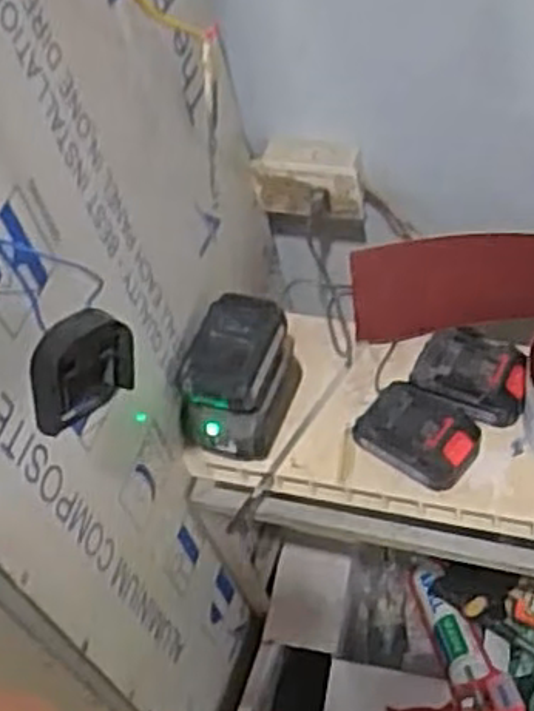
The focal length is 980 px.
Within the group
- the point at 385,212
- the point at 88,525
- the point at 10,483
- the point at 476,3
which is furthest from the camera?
the point at 385,212

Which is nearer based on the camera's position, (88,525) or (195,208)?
(88,525)

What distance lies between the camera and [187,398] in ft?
3.164

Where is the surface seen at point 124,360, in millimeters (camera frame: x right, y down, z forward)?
(-98, 5, 699)

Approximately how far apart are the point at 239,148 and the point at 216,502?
367 millimetres

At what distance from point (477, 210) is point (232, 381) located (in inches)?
13.40

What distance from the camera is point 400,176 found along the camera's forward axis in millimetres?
1063

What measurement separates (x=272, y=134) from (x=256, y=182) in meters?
0.051

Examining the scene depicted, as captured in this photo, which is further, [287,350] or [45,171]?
[287,350]

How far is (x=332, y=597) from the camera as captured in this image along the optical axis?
123.3 cm

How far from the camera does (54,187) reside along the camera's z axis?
2.435 ft

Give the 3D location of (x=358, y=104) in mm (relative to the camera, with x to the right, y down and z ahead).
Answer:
(95, -252, 1033)

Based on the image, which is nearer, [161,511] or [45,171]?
[45,171]

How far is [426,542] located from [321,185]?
1.278 ft

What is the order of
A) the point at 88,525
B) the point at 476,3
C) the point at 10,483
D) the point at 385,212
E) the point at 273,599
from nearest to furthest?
the point at 10,483, the point at 88,525, the point at 476,3, the point at 385,212, the point at 273,599

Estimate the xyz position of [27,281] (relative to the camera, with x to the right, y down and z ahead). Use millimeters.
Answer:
(-165, -49, 714)

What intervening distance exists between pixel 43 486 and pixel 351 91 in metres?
0.512

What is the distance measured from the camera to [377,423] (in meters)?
0.954

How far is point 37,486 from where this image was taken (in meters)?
0.767

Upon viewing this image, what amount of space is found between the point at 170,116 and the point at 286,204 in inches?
8.52

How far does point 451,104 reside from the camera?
1001 millimetres

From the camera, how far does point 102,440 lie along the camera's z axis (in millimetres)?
848

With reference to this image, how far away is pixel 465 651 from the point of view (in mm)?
1148
